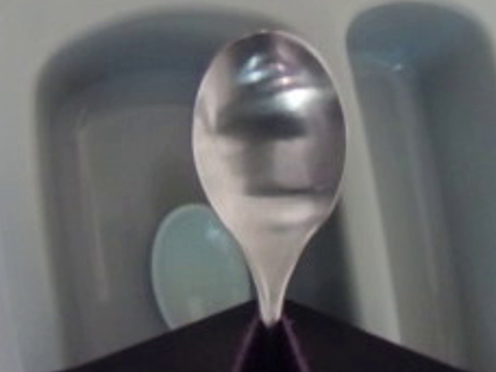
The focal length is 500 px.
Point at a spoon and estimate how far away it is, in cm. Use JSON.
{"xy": [268, 114], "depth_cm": 8.4}
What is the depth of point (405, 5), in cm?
11.0
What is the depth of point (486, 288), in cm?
12.0
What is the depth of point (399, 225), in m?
0.135
